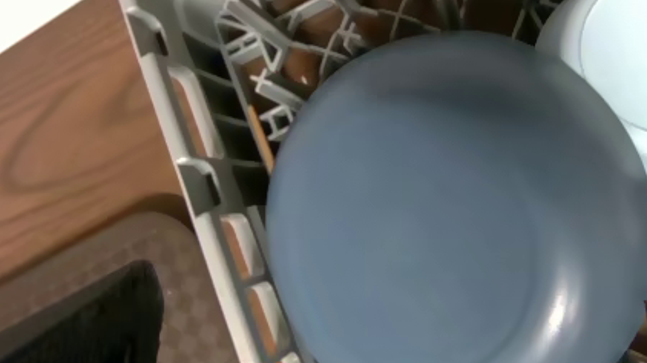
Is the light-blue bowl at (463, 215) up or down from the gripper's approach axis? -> down
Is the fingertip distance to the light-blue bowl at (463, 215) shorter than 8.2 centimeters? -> no
